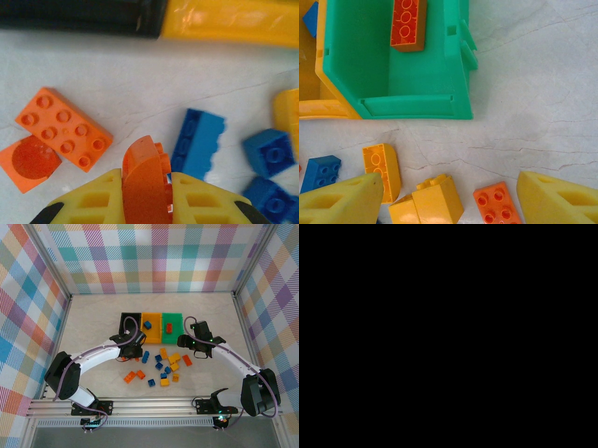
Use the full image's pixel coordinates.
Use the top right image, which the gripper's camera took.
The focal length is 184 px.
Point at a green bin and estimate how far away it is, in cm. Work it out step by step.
Location: (416, 100)
Endpoints: (323, 59), (476, 59)
Apparent span = 476 − 323 = 153 px
Actual span ≈ 13.2 cm
Depth = focal length × actual span ÷ apparent span = 184 × 13.2 ÷ 153 = 15.9 cm
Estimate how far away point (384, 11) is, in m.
0.22
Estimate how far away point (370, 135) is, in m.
0.23
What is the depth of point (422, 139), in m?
0.21
